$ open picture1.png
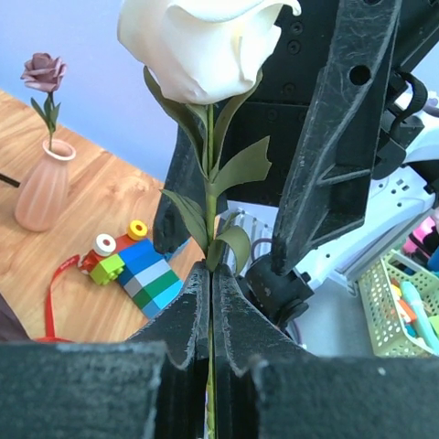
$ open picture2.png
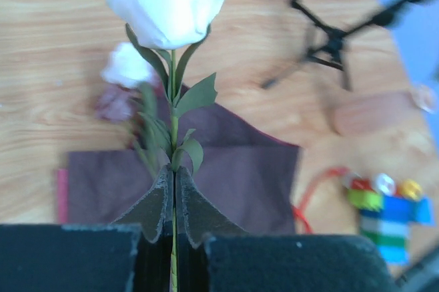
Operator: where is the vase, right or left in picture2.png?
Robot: Right.
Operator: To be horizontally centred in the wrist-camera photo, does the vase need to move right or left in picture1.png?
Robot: Right.
